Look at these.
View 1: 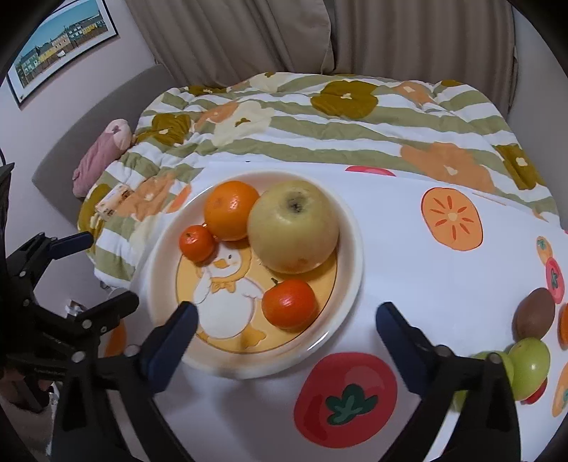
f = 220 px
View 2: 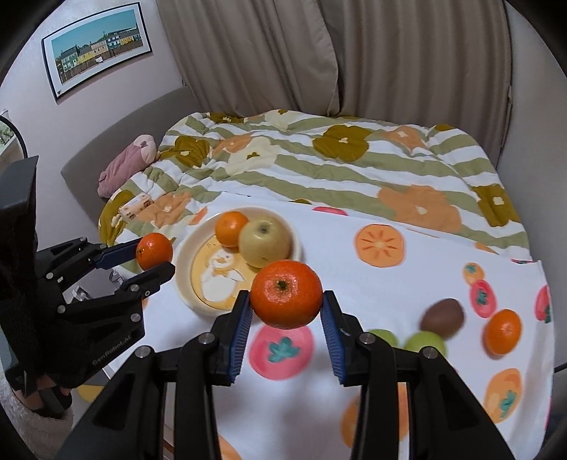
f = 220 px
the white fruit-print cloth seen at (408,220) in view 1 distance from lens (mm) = 191
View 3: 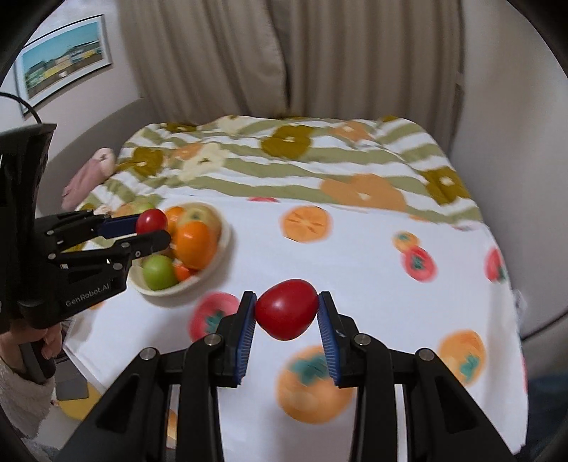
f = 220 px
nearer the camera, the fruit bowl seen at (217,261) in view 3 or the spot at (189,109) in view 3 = fruit bowl seen at (217,261) in view 3
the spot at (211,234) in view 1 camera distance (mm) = 204
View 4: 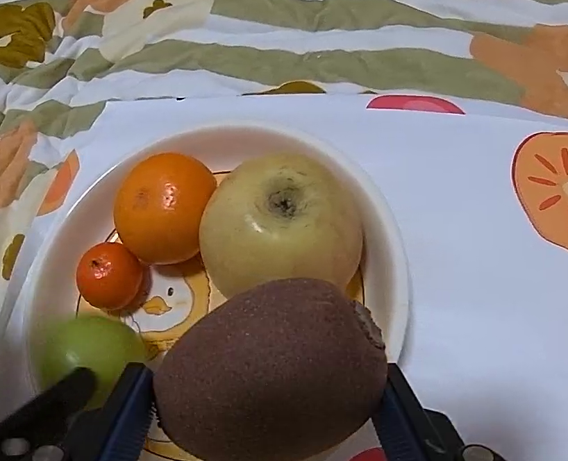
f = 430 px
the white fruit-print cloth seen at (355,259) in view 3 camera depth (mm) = 304
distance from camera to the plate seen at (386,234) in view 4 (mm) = 183
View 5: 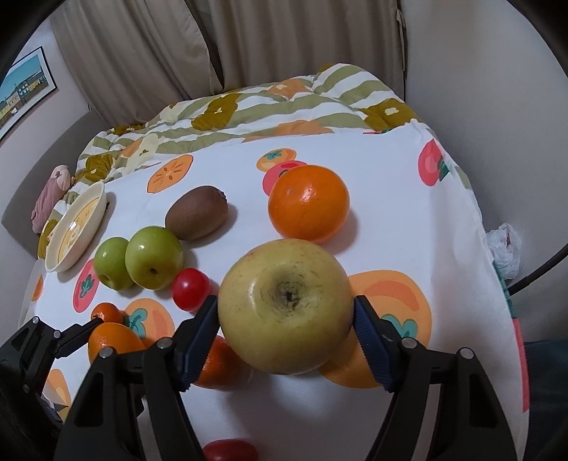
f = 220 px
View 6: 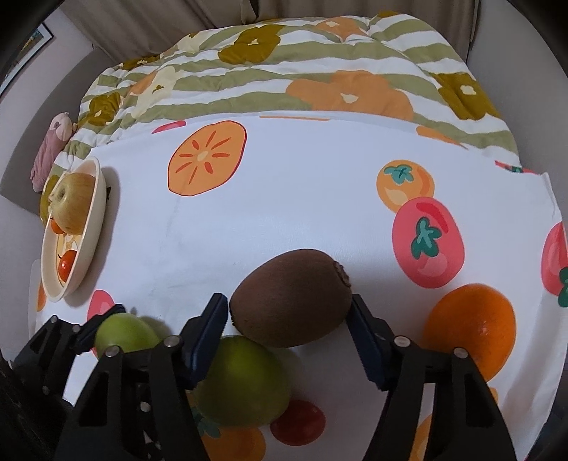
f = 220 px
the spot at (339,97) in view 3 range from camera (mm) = 1039
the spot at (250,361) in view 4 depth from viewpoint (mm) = 96
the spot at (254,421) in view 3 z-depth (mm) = 177
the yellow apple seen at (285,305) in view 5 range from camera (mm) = 84
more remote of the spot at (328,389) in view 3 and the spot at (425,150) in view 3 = spot at (425,150) in view 3
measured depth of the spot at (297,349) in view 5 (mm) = 81
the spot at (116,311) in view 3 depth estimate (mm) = 278
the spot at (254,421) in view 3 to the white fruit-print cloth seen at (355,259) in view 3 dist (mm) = 254
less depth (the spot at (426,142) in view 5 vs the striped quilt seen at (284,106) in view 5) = spot at (426,142) in view 5
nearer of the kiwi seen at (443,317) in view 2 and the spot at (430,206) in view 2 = kiwi seen at (443,317) in view 2
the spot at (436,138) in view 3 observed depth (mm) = 1004
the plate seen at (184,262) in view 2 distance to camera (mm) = 330
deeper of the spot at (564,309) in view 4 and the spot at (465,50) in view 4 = spot at (465,50) in view 4
